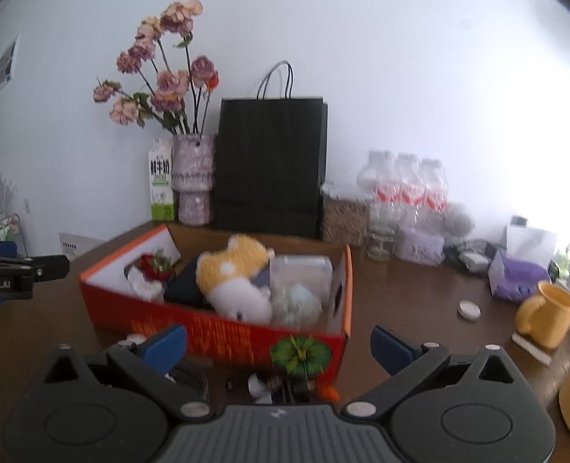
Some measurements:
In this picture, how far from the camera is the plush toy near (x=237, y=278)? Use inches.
It's 13.5 in away.
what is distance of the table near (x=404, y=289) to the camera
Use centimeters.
It's about 46.3 cm away.
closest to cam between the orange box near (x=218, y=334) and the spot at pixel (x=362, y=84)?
The closer one is the orange box near (x=218, y=334).
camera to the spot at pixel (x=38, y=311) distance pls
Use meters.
Estimated at 0.314 m.
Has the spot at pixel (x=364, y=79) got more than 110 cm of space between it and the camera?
nope
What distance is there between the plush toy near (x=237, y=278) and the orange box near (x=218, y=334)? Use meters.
Best guess: 0.096 m.
